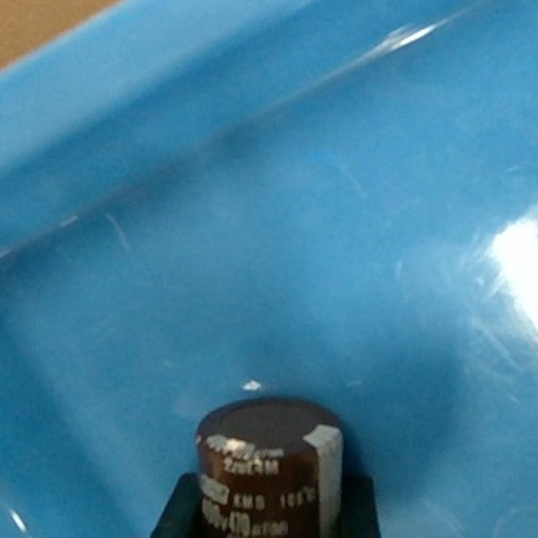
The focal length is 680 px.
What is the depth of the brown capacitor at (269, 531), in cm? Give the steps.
Physical span ≈ 2.7 cm
Edge pixels: (205, 531), (337, 531)
Apparent span = 337 - 205 = 132 px
Distance from the camera = focal length × physical span / apparent span = 680 × 2.7 / 132 = 13.9 cm
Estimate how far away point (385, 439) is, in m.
0.153
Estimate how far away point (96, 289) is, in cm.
14.8
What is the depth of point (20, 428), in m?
0.156
